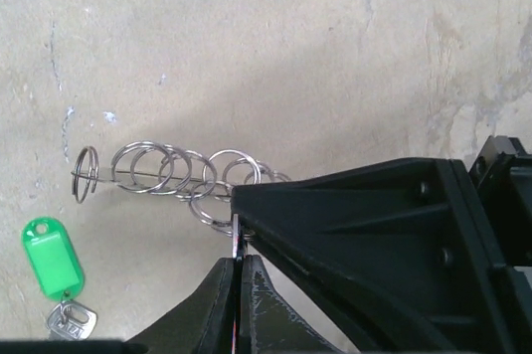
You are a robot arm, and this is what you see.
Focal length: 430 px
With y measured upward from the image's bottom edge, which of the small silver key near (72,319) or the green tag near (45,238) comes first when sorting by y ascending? the small silver key
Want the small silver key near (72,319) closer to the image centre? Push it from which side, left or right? left
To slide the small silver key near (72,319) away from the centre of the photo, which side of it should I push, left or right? right
